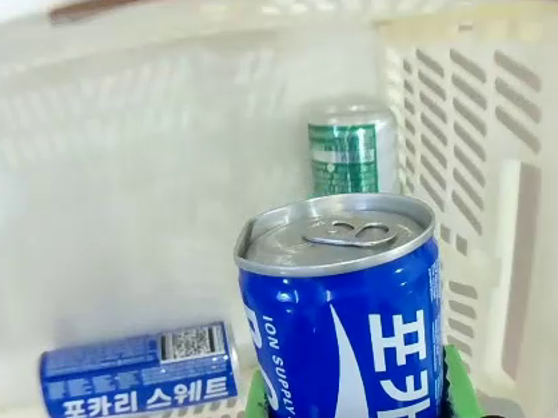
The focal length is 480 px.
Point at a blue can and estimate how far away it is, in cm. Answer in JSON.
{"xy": [349, 339], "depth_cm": 10.6}
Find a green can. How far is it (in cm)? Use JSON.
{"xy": [354, 152], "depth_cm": 26.3}
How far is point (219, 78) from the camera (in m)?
0.268
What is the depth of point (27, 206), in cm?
26.4
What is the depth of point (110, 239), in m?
0.288
